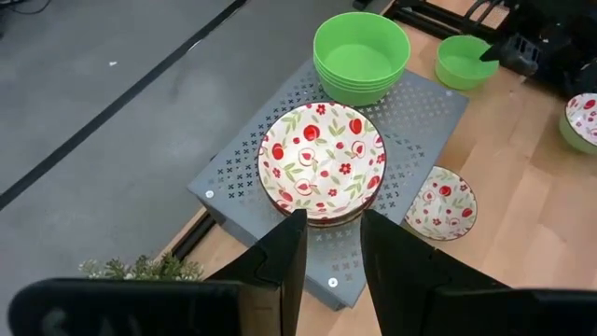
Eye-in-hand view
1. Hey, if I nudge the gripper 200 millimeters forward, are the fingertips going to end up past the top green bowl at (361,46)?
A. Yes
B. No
B.
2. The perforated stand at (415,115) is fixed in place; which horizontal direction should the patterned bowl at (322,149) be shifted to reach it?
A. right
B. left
A.
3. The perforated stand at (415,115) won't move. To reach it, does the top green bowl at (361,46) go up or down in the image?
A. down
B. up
A.
